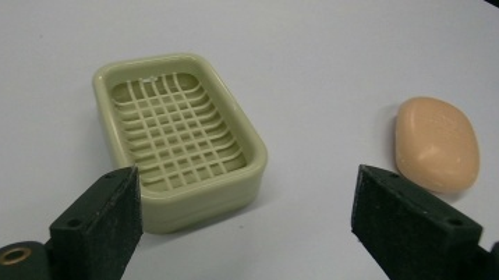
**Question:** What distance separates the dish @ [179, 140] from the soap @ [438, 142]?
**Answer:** That's roughly 7.1 inches.

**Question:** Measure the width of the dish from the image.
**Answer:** About 3.3 inches.

